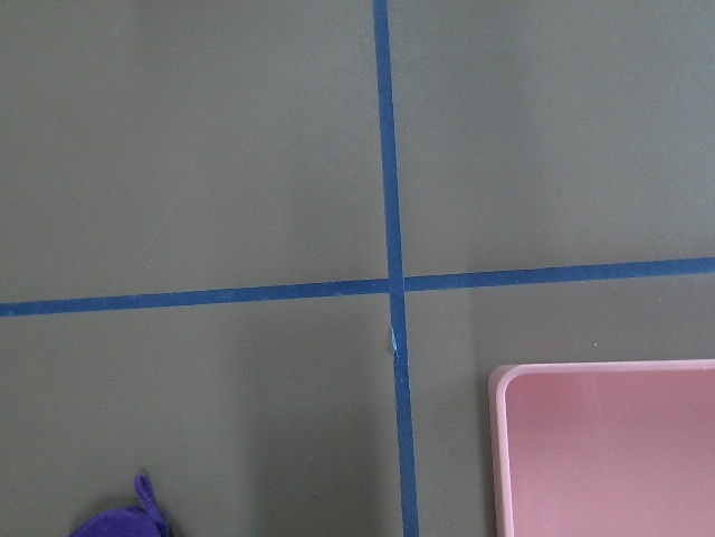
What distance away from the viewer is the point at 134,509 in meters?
0.357

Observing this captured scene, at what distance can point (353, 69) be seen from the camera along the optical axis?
372mm

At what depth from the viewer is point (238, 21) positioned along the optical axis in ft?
1.265

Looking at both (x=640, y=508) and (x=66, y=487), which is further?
(x=66, y=487)

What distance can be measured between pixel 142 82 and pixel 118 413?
245 millimetres

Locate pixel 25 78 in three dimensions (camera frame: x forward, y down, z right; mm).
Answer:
(402, -147, -261)

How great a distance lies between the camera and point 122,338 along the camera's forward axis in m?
0.374

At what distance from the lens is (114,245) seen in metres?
0.381

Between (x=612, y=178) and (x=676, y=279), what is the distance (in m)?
0.077

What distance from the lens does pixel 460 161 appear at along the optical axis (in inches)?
14.08

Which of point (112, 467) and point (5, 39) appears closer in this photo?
point (112, 467)

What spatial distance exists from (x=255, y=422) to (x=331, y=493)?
70 mm

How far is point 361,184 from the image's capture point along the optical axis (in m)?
0.364

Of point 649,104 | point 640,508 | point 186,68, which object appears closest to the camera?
point 640,508

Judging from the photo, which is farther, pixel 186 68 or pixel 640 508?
pixel 186 68

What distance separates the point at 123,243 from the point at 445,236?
0.234m

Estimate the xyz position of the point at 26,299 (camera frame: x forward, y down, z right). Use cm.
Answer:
(38.5, 2.4, -24.8)

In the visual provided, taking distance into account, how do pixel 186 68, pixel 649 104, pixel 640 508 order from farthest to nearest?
1. pixel 186 68
2. pixel 649 104
3. pixel 640 508

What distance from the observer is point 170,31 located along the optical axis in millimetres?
391

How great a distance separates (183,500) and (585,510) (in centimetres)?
26.7

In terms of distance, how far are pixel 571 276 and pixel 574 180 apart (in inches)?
2.56

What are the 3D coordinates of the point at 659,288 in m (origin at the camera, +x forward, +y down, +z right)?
(0.335, 0.014, 0.196)

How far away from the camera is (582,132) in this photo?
35.0 cm
